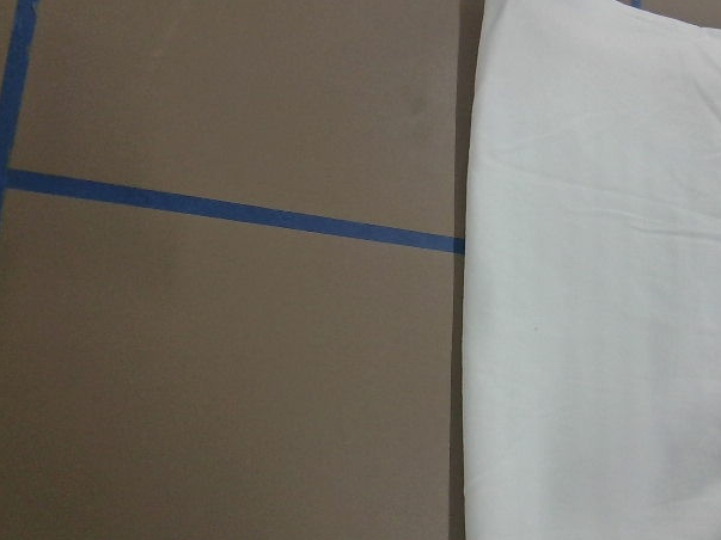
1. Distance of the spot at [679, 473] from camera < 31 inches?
Yes
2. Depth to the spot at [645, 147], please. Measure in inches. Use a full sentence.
The z-distance from the camera to the spot at [645, 147] is 16.0 inches.
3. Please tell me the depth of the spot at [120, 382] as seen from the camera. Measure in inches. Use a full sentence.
The spot at [120, 382] is at a depth of 11.1 inches.
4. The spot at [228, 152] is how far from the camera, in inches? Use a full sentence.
The image puts the spot at [228, 152] at a depth of 12.2 inches.
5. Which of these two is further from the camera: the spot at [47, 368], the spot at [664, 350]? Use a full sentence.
In terms of distance to the camera, between the spot at [47, 368] and the spot at [664, 350] the larger belongs to the spot at [664, 350].
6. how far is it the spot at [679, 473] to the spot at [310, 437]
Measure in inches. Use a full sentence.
Measured point to point, the spot at [679, 473] and the spot at [310, 437] are 10.4 inches apart.
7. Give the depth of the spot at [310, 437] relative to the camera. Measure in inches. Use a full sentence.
The distance from the camera to the spot at [310, 437] comes out to 12.2 inches.
